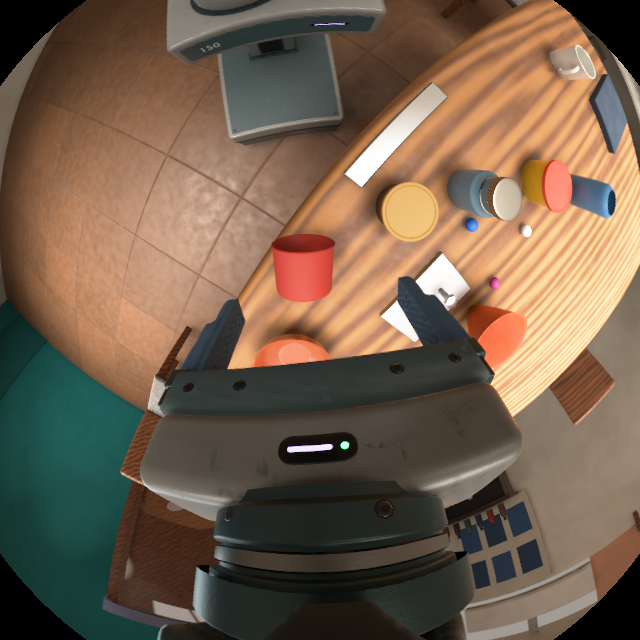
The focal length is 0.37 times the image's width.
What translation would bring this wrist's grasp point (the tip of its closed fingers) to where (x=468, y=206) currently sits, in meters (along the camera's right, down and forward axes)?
(0.238, -0.167, 0.136)

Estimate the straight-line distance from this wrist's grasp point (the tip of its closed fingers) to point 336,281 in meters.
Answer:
0.284

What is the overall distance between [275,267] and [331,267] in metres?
0.084

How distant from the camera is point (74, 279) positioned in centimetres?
113.1

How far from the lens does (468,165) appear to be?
311 millimetres

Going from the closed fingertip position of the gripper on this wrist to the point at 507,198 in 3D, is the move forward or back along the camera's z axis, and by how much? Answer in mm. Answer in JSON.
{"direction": "forward", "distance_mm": 69}

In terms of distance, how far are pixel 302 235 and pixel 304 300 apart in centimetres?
11.7

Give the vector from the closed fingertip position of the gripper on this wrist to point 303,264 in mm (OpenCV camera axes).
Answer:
(-22, -62, 157)

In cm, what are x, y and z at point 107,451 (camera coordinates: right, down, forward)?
(-206.7, 127.9, 140.7)

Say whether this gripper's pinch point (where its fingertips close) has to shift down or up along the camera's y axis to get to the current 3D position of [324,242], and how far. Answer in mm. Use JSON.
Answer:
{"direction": "up", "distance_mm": 112}

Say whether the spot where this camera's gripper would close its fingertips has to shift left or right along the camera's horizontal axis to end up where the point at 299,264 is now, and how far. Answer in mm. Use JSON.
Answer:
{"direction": "left", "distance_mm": 27}

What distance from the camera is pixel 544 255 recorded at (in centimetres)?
40.1

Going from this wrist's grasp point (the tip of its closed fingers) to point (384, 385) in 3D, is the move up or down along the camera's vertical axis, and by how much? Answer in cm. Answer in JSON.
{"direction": "down", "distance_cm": 3.3}

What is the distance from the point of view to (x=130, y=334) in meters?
1.435

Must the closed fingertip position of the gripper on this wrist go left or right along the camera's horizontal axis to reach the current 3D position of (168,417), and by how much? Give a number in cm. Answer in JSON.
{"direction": "left", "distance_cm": 4.8}

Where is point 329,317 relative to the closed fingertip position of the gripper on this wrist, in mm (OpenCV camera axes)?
(20, 9, 320)

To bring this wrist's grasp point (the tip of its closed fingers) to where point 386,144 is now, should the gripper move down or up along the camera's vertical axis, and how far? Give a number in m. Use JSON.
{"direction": "up", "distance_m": 0.263}

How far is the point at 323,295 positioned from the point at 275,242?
0.113 meters

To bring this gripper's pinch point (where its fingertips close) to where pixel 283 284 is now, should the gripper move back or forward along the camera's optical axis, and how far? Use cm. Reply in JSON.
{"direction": "forward", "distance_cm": 18.6}

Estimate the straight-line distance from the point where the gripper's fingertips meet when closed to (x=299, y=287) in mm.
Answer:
184
